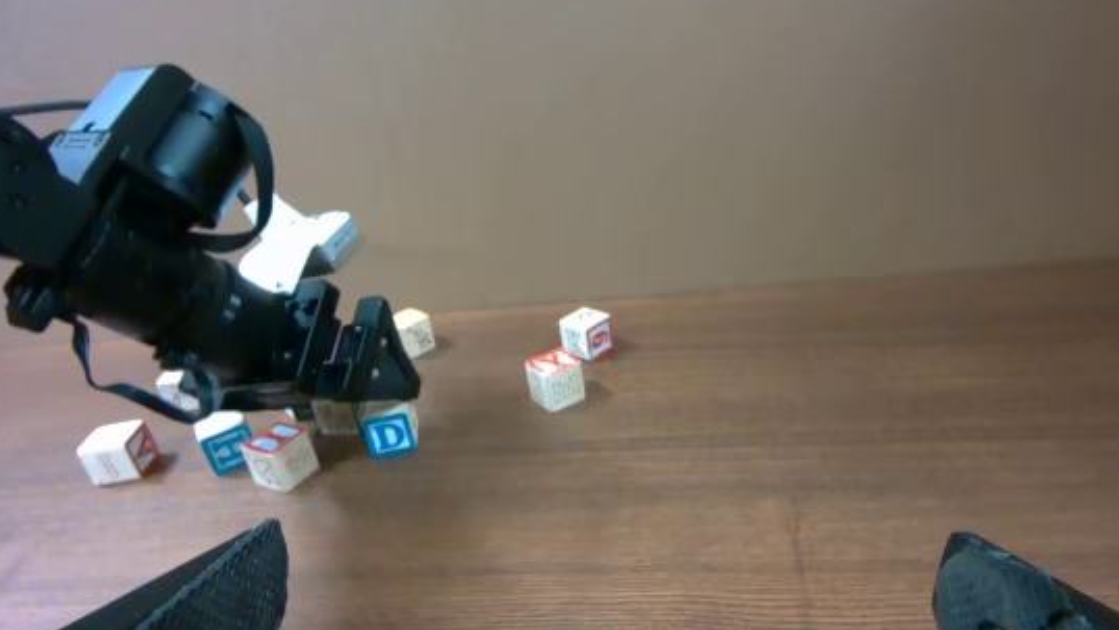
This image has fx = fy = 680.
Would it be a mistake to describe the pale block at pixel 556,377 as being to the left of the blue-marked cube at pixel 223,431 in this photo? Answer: yes
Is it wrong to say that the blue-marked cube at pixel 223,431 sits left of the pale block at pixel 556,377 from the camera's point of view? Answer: no
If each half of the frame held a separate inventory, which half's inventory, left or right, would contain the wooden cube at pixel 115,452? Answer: left
